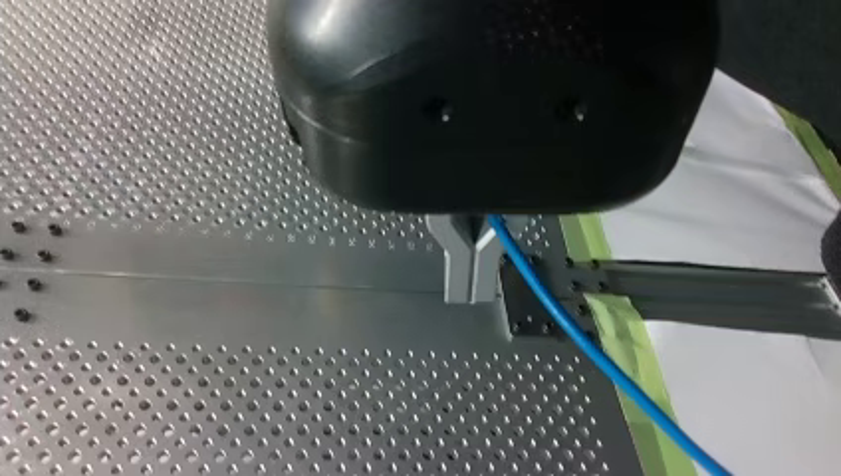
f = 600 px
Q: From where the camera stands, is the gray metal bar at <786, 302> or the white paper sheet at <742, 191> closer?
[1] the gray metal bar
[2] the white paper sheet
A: 1
